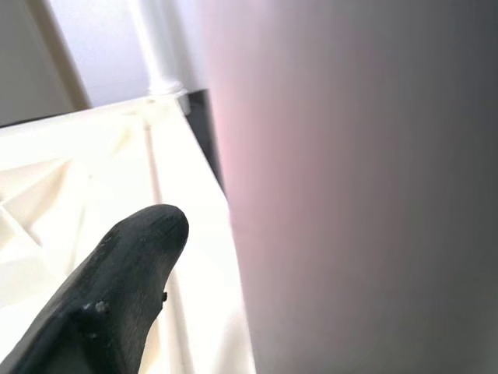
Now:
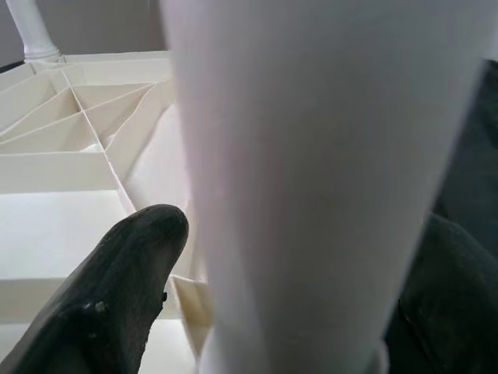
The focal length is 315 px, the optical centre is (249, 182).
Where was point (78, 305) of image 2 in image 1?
on the gripper
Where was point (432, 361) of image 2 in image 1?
out of view
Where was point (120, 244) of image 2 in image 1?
on the gripper
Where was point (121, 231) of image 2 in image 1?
on the gripper
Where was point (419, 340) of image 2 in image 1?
out of view
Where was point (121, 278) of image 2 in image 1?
on the gripper
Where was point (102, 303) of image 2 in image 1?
on the gripper
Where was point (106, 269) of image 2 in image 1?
on the gripper
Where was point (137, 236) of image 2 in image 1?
on the gripper
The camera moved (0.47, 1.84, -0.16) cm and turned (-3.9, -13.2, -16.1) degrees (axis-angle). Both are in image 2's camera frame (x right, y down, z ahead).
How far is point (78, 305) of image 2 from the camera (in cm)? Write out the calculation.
Match in image 1: it moves with the camera, so can't triangulate
Estimated depth ≈ 5.5 cm
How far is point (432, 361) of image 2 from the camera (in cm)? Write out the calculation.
Match in image 1: out of view, so can't triangulate
Estimated depth ≈ 6.8 cm
